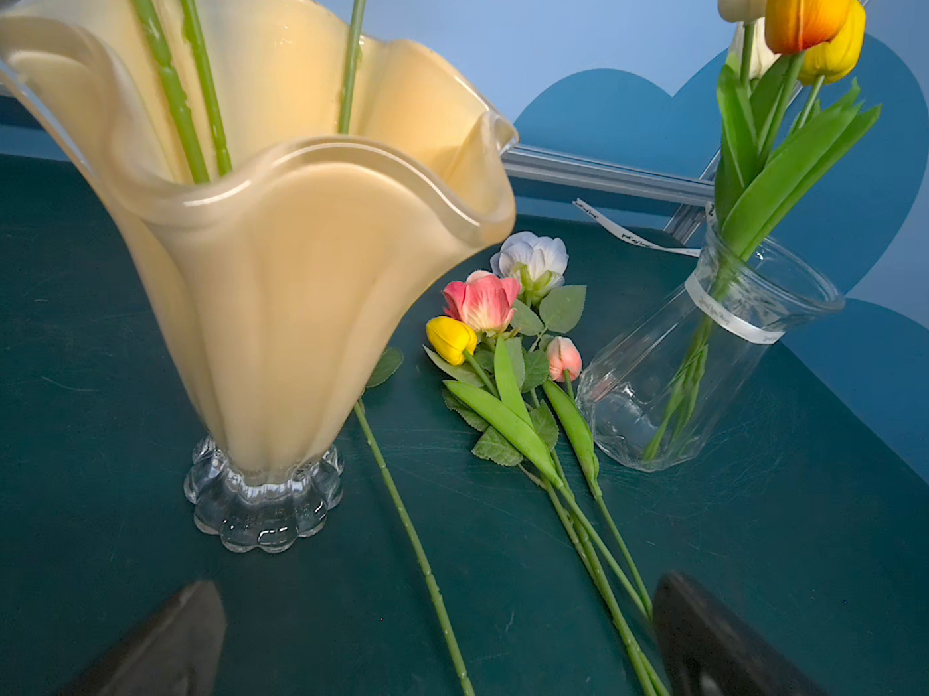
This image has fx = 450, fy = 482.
How far is the yellow tulip at (808, 0) from the end of the gripper fingers in centimetres? Number only.
27.7
